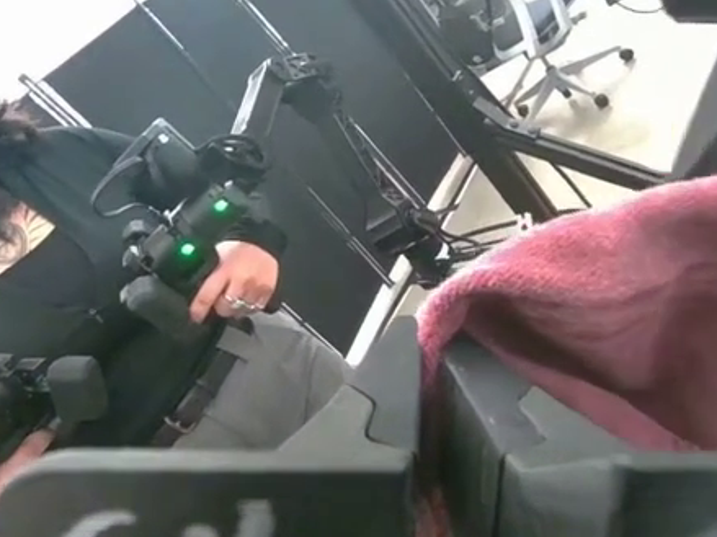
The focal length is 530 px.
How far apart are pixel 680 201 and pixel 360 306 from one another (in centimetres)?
270.0

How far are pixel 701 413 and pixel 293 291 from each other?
2448 millimetres

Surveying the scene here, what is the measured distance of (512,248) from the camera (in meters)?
0.095

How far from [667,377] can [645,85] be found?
2.974 meters

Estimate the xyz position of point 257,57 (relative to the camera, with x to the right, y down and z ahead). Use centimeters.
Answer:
(-47.5, -99.3, 247.8)

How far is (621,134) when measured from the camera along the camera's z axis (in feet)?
8.017

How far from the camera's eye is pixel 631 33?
9.708 ft

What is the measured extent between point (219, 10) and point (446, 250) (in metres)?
2.046

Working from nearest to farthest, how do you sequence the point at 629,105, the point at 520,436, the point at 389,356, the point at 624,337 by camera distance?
1. the point at 520,436
2. the point at 389,356
3. the point at 624,337
4. the point at 629,105

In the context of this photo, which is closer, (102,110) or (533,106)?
(102,110)

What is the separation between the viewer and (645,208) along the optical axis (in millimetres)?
96

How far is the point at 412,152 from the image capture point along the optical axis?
3104mm

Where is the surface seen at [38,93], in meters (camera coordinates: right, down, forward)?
(-1.140, -0.624, 1.883)

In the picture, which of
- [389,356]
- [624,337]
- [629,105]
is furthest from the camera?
[629,105]

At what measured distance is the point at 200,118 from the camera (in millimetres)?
2265

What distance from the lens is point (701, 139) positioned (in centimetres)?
10.7

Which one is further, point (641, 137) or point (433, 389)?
point (641, 137)

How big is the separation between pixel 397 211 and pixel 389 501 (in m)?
0.777

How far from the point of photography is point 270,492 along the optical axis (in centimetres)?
3.4

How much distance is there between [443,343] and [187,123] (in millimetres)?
2345

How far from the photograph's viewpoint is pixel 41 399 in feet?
1.581

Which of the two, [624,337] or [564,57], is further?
[564,57]

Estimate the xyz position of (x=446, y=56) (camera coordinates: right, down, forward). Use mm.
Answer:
(95, -228, 560)
